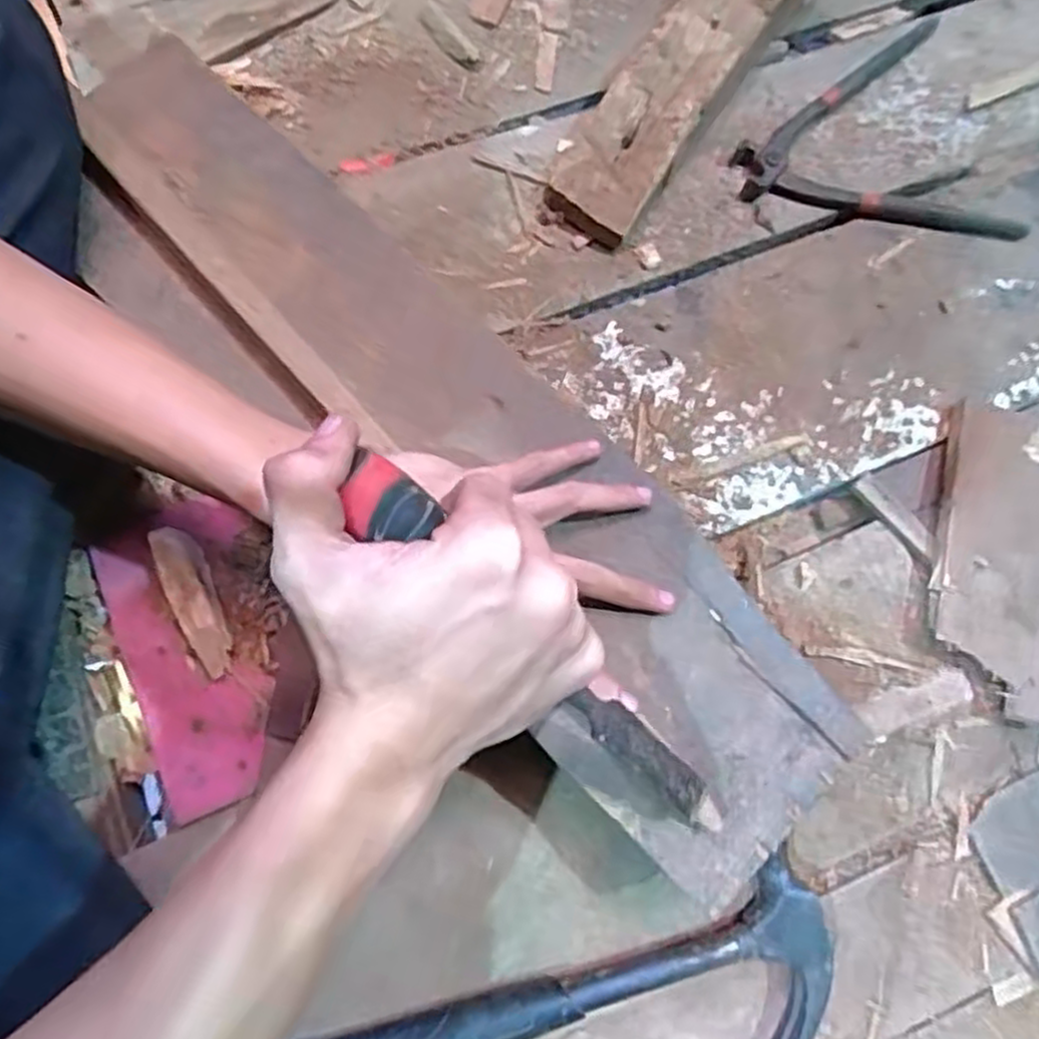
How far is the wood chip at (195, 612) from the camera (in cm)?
46.4
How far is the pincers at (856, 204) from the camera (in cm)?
57.4
